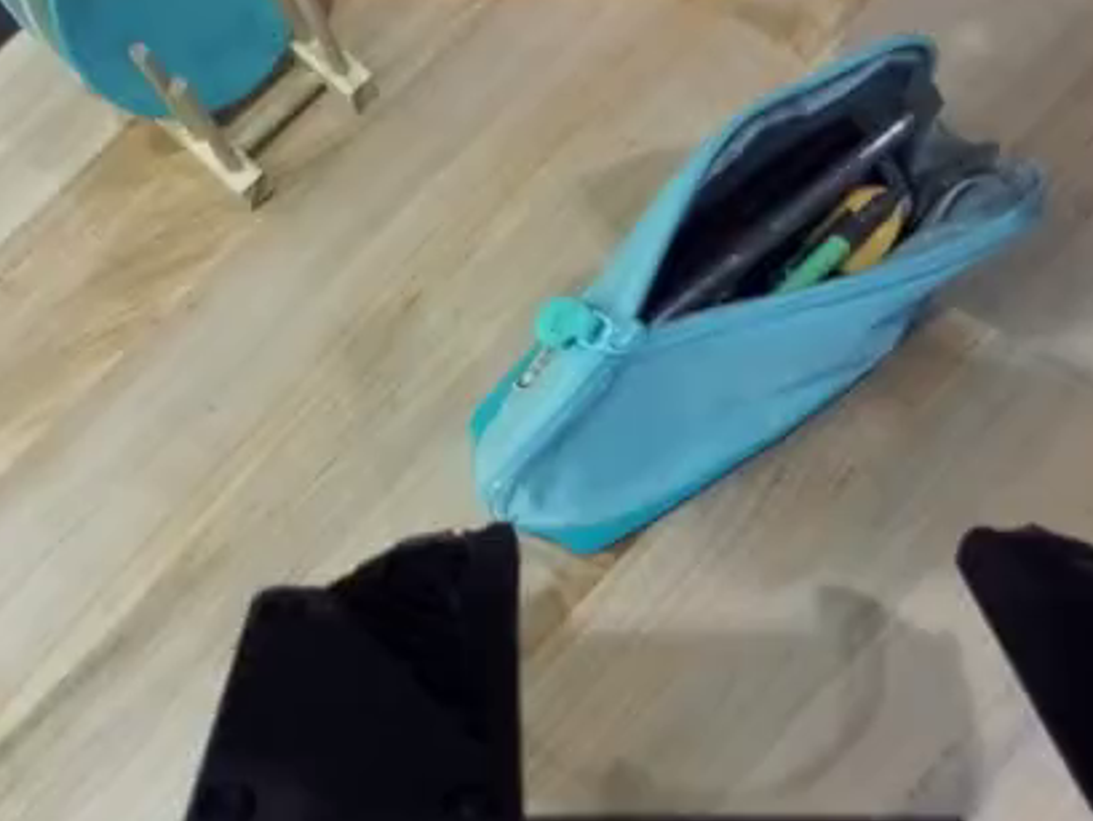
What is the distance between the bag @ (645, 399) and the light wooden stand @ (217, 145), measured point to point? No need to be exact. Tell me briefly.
From the bag @ (645, 399) to the light wooden stand @ (217, 145) it is 23 centimeters.
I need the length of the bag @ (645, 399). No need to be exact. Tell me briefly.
From one end to the other, the bag @ (645, 399) is roughly 23 centimeters.
